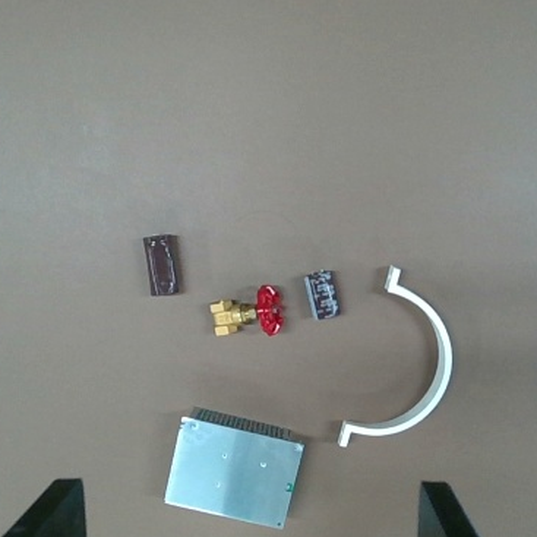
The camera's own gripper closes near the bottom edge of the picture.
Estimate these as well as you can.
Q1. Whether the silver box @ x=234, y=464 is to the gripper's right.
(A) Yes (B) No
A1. (B) No

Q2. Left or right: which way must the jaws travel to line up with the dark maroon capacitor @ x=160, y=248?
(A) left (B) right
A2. (A) left

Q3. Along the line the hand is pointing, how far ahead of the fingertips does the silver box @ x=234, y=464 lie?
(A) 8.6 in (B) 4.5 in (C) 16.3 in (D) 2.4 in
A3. (C) 16.3 in

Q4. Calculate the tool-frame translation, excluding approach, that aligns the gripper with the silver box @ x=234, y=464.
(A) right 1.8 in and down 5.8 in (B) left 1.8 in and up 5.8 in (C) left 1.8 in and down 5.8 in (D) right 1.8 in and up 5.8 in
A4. (C) left 1.8 in and down 5.8 in

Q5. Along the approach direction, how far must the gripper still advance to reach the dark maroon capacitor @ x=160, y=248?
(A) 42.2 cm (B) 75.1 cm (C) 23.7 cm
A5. (A) 42.2 cm

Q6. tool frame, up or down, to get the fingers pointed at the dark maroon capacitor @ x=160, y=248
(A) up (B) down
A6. (A) up

